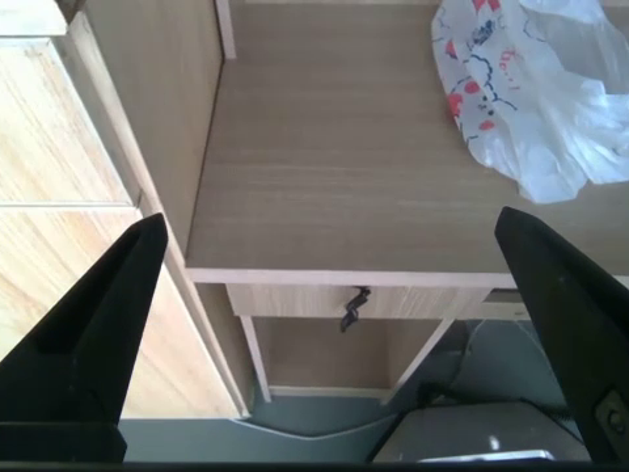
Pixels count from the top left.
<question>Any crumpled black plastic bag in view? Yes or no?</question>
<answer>No.</answer>
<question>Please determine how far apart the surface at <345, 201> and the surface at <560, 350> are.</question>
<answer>Roughly 35.2 centimetres.</answer>
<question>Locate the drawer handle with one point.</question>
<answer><354, 311></answer>
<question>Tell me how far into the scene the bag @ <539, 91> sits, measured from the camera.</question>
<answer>Roughly 40.6 centimetres.</answer>
